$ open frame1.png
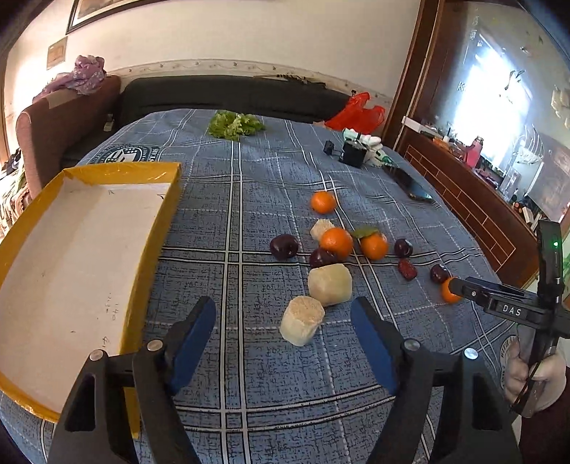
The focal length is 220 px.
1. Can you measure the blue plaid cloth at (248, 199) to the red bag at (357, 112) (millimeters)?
1087
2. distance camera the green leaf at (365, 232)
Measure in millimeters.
256
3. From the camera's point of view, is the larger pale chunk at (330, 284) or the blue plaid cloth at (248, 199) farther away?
blue plaid cloth
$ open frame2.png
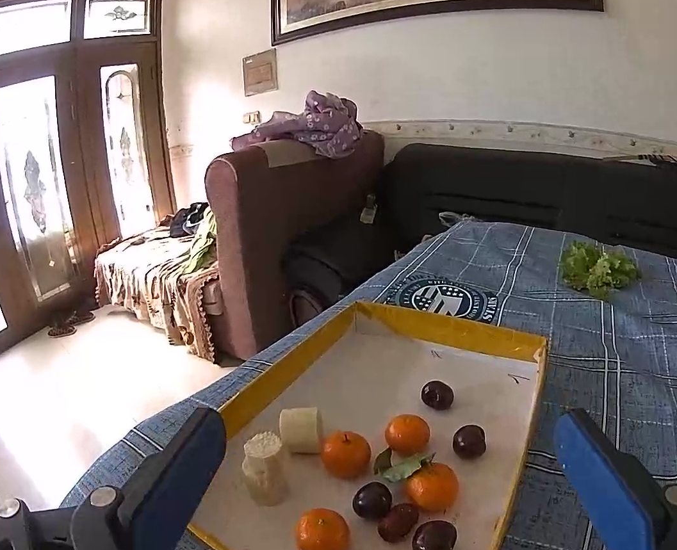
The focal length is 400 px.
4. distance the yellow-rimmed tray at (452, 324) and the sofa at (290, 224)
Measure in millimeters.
1199
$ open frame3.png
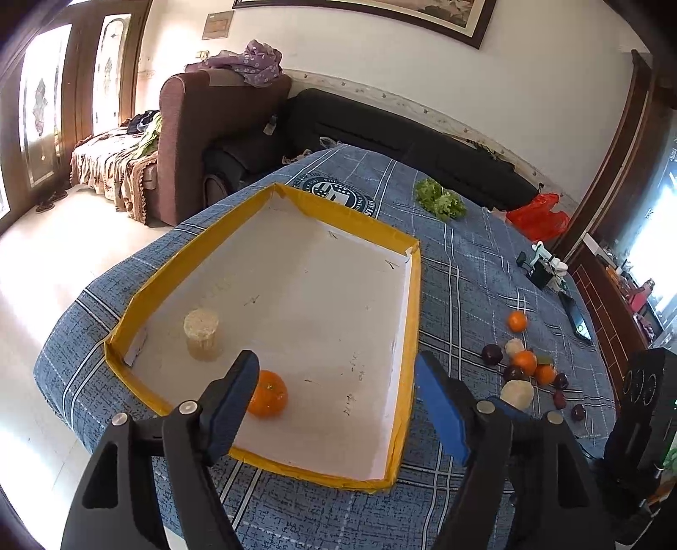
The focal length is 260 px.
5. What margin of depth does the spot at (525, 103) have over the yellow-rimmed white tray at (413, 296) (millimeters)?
772
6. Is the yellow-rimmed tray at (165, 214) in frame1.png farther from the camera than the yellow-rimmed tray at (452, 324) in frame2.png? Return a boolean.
False
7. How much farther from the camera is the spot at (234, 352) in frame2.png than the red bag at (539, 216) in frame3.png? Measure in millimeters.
729
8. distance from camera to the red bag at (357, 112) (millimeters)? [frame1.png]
1072
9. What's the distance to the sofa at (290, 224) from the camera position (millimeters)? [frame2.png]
1542
